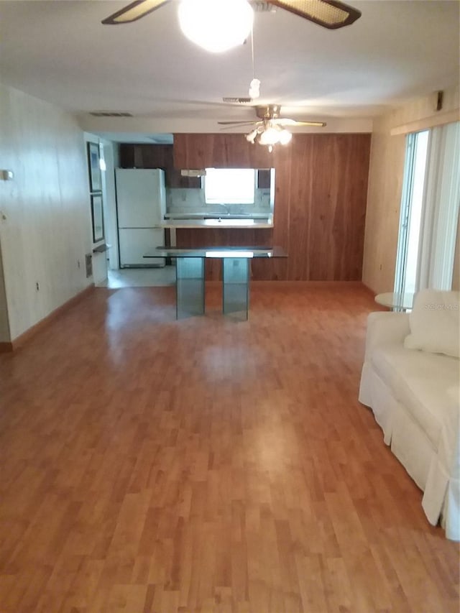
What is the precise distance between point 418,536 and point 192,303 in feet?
12.5

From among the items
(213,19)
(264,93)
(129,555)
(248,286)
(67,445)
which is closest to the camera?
(213,19)

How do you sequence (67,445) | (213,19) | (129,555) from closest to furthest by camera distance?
(213,19), (129,555), (67,445)

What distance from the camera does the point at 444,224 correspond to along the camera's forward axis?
180 inches

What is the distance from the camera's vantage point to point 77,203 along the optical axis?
20.7ft

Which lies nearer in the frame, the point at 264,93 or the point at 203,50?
the point at 203,50

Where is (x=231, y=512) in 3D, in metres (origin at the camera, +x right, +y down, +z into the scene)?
(0.01, 0.98, 2.30)

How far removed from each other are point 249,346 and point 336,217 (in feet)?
10.5

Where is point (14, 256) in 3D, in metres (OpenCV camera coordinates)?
(-1.98, -0.46, 4.45)

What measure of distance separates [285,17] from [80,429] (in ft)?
8.60

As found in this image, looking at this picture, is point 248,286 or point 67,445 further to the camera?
point 248,286

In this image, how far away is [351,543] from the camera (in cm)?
209

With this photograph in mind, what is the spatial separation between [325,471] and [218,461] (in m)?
0.59

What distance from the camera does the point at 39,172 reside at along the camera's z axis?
505 centimetres

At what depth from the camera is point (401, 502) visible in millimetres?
2359

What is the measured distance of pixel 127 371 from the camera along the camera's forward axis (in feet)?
13.1

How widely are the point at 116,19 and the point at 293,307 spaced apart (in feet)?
15.0

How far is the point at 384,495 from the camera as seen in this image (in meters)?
2.41

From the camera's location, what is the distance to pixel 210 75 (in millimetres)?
3721

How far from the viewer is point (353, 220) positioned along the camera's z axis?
696 cm

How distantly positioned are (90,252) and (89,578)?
18.0ft

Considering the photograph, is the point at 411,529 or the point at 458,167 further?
the point at 458,167

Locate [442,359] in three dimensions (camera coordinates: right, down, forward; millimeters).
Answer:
(1253, 314, 2855)
